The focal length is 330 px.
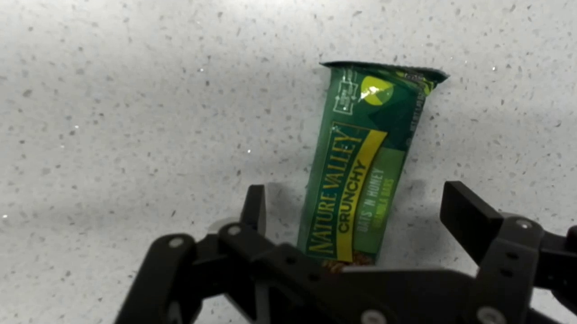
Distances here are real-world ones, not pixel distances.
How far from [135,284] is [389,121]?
0.115 metres

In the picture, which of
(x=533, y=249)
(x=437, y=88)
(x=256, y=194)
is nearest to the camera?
(x=533, y=249)

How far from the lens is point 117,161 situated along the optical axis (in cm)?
16.2

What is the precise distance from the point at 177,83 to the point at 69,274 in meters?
0.117

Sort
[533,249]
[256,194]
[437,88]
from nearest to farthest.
1. [533,249]
2. [256,194]
3. [437,88]

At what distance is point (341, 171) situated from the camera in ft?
0.497

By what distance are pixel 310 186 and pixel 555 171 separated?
142 mm

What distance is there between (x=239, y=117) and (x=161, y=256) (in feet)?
0.269

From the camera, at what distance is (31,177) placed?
160mm

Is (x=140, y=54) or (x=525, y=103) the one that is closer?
(x=140, y=54)

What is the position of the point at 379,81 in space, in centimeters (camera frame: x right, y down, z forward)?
(3.8, -3.4, 14.4)

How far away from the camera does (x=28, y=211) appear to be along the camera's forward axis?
0.163 meters

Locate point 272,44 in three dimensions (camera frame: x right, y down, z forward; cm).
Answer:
(-0.9, -5.4, 15.6)

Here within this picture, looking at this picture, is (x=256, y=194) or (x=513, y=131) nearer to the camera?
(x=256, y=194)

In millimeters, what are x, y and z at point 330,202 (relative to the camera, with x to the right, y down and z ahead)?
(18, 21, 155)

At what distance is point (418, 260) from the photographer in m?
0.193

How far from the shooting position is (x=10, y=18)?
0.143m

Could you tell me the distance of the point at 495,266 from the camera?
0.276 feet

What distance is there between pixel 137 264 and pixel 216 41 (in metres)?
0.123

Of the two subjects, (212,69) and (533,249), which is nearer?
(533,249)

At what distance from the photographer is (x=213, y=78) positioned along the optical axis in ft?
0.515

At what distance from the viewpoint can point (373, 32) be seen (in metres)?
0.159

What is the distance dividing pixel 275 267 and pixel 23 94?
0.146 metres
